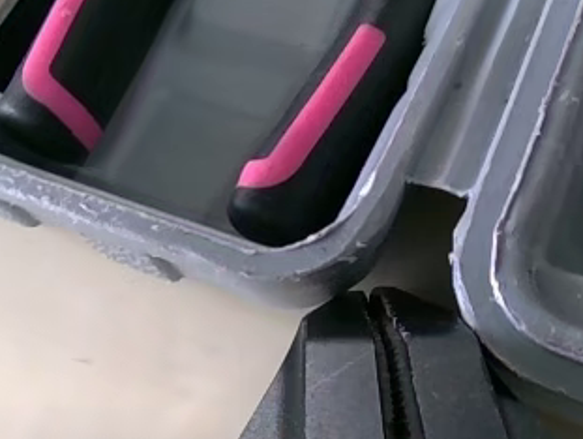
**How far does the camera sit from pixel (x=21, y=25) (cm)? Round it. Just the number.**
12

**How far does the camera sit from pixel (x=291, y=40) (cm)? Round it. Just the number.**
11

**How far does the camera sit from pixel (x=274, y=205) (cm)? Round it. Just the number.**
9

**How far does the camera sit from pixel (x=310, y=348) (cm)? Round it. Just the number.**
8

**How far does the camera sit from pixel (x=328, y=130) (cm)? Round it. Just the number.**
9

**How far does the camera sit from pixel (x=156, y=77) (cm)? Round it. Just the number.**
12

